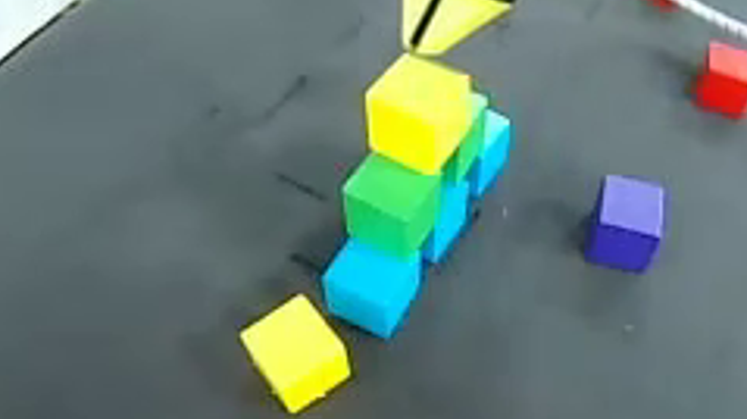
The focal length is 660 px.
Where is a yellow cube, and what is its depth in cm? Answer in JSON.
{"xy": [295, 358], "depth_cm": 24.8}
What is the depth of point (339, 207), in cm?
32.5
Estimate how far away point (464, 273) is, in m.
0.296
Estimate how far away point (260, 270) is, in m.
0.307
